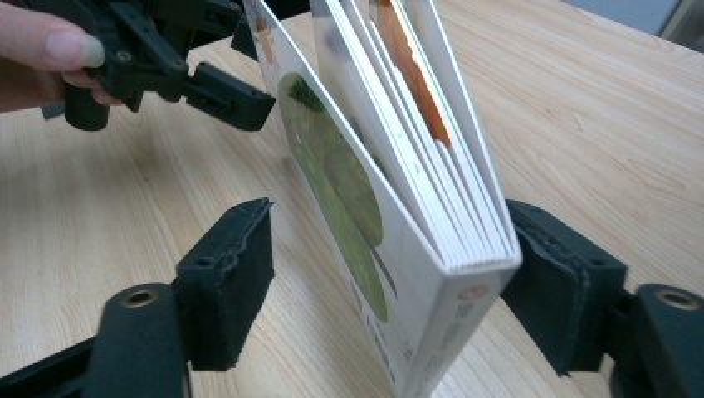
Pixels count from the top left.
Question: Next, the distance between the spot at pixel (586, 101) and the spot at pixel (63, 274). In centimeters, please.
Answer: 40.2 cm

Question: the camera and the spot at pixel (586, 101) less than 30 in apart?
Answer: yes

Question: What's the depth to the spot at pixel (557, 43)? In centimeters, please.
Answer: 36.0 cm

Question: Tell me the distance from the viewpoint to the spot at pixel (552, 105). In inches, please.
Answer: 11.8 in

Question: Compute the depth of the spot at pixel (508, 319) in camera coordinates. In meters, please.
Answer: 0.188 m

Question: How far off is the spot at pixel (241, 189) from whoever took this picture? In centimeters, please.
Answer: 25.3 cm

